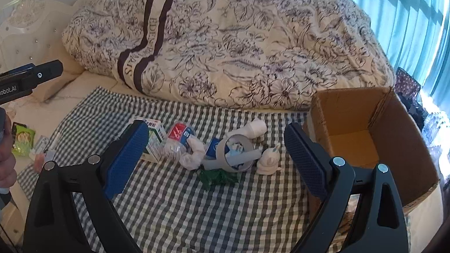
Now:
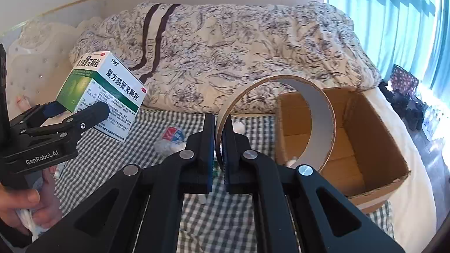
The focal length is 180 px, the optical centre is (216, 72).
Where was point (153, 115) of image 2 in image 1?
[154, 106]
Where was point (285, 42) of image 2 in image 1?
[307, 32]
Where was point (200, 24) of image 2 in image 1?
[211, 4]
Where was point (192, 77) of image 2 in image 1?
[202, 63]
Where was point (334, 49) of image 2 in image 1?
[359, 45]
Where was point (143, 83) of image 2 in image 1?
[144, 67]
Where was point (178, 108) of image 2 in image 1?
[185, 99]
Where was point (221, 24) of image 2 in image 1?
[234, 7]
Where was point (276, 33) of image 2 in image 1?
[296, 21]
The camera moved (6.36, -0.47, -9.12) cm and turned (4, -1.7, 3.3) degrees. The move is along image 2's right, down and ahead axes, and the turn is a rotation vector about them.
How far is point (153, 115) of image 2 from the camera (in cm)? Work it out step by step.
Match in image 1: (154, 106)
Lens distortion: too large to triangulate
Estimated depth ≈ 62.4 cm
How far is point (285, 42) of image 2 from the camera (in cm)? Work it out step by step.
Match in image 1: (307, 32)
Lens distortion: too large to triangulate
Estimated depth ≈ 65.7 cm
